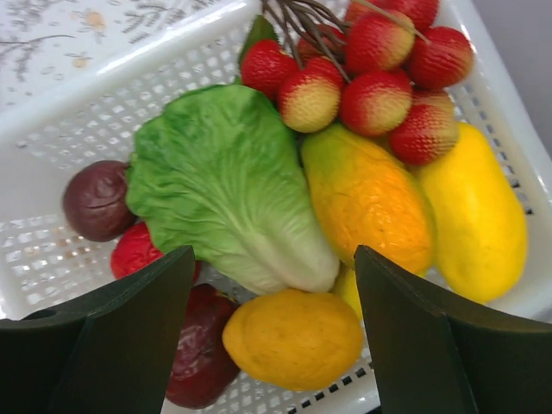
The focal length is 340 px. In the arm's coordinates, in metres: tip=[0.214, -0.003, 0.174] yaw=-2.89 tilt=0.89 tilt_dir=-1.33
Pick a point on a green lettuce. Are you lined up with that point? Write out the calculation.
Green lettuce: at (217, 183)
Where the gripper would land if lowered vertically: (272, 243)
Offset right in the picture ≈ -0.033 m
Offset up in the picture ≈ 0.036 m
Picture right, in the arm's axes = (cos(yaw), sin(yaw)) = (cos(-2.89), sin(-2.89)) = (-0.969, -0.249)
Picture up, in the arm's axes = (-sin(yaw), cos(yaw)) = (0.249, -0.969)
Move = offset right × picture right + offset up × picture up = -0.033 × (-0.969, -0.249) + 0.036 × (0.249, -0.969) = (0.041, -0.027) m
Target = tip + move = (0.214, -0.003) + (0.041, -0.027) = (0.255, -0.030) m
Distance to move = √(0.041² + (-0.027)²) = 0.049 m
Lined up (within 0.02 m)? 0.049 ≥ 0.02, so no
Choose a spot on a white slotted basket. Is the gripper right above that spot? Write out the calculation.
White slotted basket: at (83, 121)
Where the gripper would land if lowered vertically: (272, 243)
Offset right in the picture ≈ -0.125 m
Offset up in the picture ≈ 0.079 m
Picture right, in the arm's axes = (cos(yaw), sin(yaw)) = (cos(-2.89), sin(-2.89)) = (-0.969, -0.249)
Picture up, in the arm's axes = (-sin(yaw), cos(yaw)) = (0.249, -0.969)
Move = offset right × picture right + offset up × picture up = -0.125 × (-0.969, -0.249) + 0.079 × (0.249, -0.969) = (0.141, -0.045) m
Target = tip + move = (0.214, -0.003) + (0.141, -0.045) = (0.355, -0.048) m
Distance to move = √(0.141² + (-0.045)²) = 0.148 m
Lined up (within 0.02 m)? 0.148 ≥ 0.02, so no
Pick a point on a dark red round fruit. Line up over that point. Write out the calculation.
Dark red round fruit: at (97, 211)
Where the gripper would land if lowered vertically: (272, 243)
Offset right in the picture ≈ -0.128 m
Offset up in the picture ≈ 0.020 m
Picture right, in the arm's axes = (cos(yaw), sin(yaw)) = (cos(-2.89), sin(-2.89)) = (-0.969, -0.249)
Picture up, in the arm's axes = (-sin(yaw), cos(yaw)) = (0.249, -0.969)
Move = offset right × picture right + offset up × picture up = -0.128 × (-0.969, -0.249) + 0.020 × (0.249, -0.969) = (0.129, 0.012) m
Target = tip + move = (0.214, -0.003) + (0.129, 0.012) = (0.343, 0.009) m
Distance to move = √(0.129² + 0.012²) = 0.130 m
Lined up already (within 0.02 m)? 0.130 ≥ 0.02, so no
